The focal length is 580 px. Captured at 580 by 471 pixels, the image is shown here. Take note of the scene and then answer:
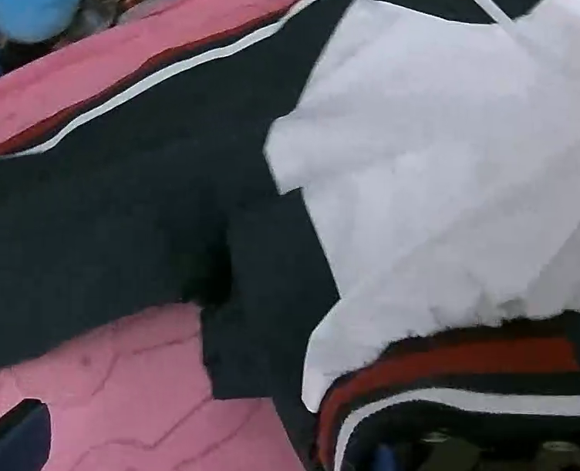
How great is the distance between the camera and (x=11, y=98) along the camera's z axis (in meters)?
0.334

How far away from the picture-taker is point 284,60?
309 millimetres

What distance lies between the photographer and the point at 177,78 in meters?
0.312

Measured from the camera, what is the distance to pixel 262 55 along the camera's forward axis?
314mm

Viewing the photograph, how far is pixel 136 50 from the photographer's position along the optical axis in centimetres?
34.3
